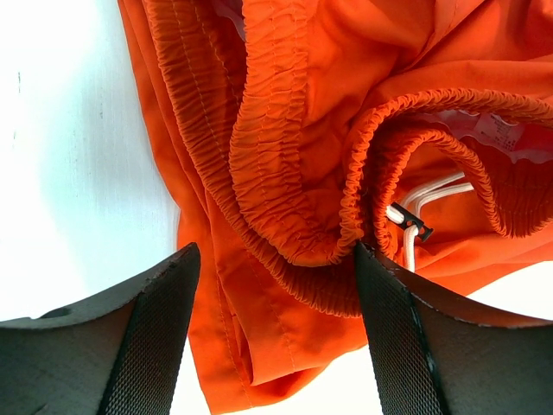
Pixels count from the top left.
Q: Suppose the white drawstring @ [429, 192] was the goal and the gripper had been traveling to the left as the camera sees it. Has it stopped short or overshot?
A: overshot
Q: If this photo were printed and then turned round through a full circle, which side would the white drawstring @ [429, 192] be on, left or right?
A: right
